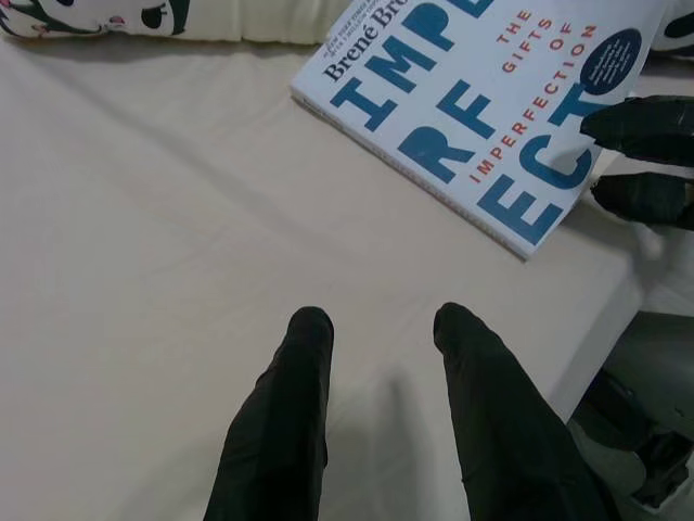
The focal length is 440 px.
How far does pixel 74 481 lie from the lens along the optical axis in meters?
0.186

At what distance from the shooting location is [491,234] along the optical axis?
0.239 meters

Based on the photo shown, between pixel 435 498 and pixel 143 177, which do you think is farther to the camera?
pixel 143 177

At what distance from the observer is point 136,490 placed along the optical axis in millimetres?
183

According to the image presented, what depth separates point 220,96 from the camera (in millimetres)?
313

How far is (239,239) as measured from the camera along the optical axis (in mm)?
248

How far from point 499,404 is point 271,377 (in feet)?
0.124

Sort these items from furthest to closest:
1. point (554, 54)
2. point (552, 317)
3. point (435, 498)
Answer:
point (554, 54), point (552, 317), point (435, 498)

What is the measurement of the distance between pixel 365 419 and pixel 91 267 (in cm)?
16.9

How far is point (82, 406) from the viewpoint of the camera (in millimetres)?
201

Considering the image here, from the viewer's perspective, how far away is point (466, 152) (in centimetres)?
25.3

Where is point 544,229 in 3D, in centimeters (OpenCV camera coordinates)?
(10.2, -1.6, 23.4)

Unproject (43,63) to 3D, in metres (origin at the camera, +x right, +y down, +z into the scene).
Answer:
(-0.240, -0.153, 0.344)

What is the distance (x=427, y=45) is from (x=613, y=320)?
193 millimetres

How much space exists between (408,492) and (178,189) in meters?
0.209

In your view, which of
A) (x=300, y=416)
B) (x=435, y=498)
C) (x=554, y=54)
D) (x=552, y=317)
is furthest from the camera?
(x=554, y=54)

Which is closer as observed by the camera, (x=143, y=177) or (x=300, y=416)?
(x=300, y=416)

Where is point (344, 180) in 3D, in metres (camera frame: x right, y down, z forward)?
(-0.004, -0.047, 0.265)

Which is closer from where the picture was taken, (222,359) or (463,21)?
(222,359)

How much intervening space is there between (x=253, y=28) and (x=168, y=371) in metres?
0.240

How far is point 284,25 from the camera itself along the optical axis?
0.308 m

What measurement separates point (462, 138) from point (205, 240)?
6.21 inches

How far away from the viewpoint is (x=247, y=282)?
9.18 inches
